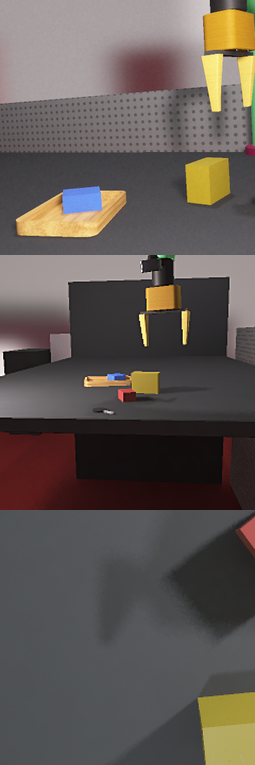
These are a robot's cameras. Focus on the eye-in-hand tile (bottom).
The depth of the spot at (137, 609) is 268 mm.
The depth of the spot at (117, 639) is 272 mm.
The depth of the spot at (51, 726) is 285 mm.
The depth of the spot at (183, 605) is 265 mm.
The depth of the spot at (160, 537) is 260 mm.
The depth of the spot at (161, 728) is 279 mm.
